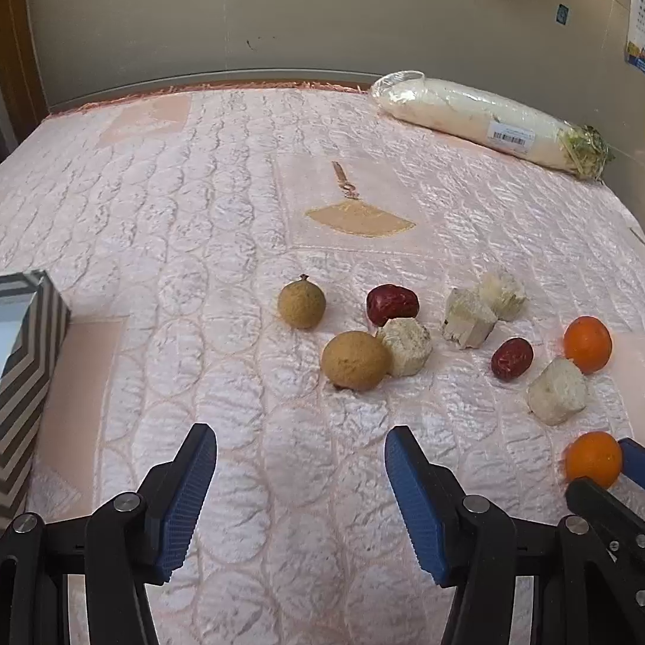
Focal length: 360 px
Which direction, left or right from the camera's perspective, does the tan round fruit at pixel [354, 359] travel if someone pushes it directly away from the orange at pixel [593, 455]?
left
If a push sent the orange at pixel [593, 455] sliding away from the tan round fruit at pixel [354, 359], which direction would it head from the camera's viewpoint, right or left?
right
